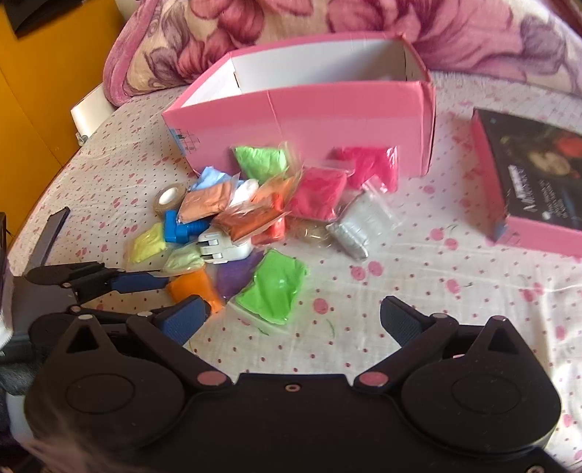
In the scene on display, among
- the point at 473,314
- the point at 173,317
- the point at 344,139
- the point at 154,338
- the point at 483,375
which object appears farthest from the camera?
the point at 344,139

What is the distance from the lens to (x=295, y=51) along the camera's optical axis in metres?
0.347

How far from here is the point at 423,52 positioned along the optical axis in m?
0.376

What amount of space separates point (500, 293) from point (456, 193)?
0.373ft

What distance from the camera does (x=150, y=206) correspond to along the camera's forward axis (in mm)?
340

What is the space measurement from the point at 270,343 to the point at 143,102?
32.94 inches

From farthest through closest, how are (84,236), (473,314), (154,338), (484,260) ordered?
(84,236), (484,260), (473,314), (154,338)

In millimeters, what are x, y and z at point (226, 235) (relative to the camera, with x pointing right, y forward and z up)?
(-54, 226, 1)

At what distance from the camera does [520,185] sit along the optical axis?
0.184 m

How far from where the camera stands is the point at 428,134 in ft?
0.719

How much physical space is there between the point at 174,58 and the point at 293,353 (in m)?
0.744

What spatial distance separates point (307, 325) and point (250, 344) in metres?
0.045

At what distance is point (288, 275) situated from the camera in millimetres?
202

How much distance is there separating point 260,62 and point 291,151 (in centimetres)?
23.4

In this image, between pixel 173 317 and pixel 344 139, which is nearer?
pixel 173 317

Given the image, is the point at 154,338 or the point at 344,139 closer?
the point at 154,338

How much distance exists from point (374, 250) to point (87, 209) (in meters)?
0.472

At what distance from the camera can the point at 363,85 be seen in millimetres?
195

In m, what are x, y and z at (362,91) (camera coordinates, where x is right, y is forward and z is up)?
(0.059, 0.201, 0.121)

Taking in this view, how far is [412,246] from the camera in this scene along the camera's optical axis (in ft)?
0.699

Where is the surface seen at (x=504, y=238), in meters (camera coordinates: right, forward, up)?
(0.184, 0.184, -0.002)

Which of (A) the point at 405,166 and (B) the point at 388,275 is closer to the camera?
(B) the point at 388,275

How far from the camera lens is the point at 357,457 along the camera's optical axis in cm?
3.5
